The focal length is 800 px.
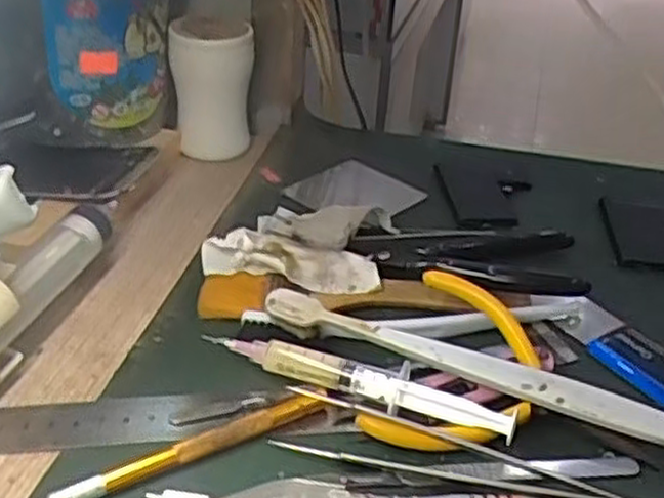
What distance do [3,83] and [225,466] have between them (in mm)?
307

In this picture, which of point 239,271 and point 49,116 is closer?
point 239,271

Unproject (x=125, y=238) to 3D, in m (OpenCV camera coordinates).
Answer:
(-0.117, -0.006, 0.453)

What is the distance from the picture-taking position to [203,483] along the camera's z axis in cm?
30.5

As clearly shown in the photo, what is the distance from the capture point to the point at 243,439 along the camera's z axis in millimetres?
320

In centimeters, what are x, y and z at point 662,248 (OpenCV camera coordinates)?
(18.9, 0.0, 45.6)

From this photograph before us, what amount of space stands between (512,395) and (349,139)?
269 millimetres

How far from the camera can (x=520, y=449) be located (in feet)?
1.057

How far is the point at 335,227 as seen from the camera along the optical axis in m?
0.416

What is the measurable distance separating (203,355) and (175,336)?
0.83 inches

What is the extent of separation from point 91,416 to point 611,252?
0.951 feet

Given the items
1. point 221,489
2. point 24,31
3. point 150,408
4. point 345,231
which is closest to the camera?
point 221,489

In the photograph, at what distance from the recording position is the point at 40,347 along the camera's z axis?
0.371 meters

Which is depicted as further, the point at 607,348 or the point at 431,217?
the point at 431,217

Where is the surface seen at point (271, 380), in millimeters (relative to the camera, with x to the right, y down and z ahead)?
(-27, 58, 351)

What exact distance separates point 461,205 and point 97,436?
0.260m

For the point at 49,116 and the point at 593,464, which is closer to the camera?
the point at 593,464

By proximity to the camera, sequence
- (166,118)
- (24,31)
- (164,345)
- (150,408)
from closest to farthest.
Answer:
(150,408), (164,345), (24,31), (166,118)

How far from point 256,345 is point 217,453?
5.7cm

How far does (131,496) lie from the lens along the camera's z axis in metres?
0.293

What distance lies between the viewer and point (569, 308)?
1.300 ft

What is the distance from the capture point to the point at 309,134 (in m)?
0.566

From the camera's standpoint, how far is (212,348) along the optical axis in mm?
364
